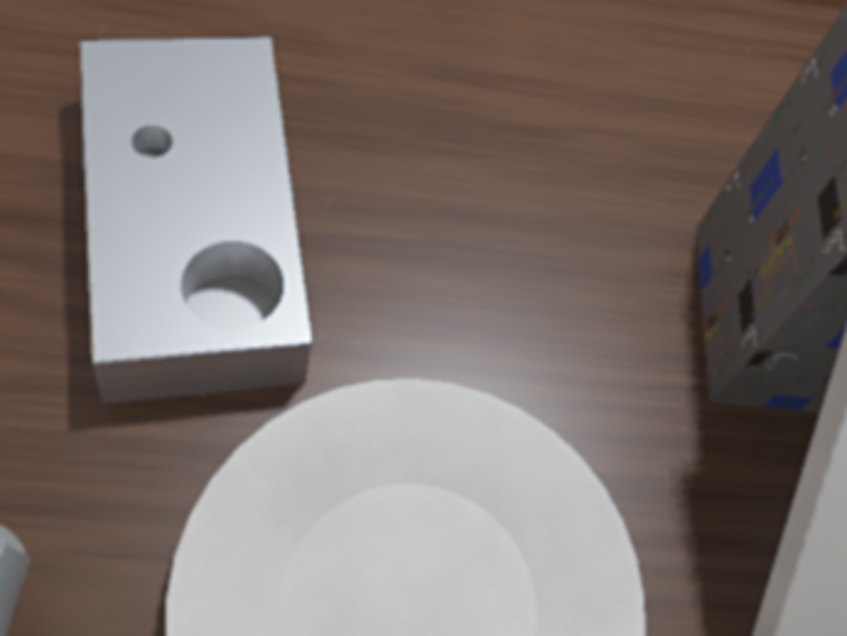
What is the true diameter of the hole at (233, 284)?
about 3 cm
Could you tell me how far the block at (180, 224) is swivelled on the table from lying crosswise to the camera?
about 80 deg
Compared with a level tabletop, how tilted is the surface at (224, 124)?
about 0 deg
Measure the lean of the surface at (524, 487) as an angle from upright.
about 68 deg
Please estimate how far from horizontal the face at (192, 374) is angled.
about 90 deg
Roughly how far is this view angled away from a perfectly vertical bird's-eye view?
about 28 deg
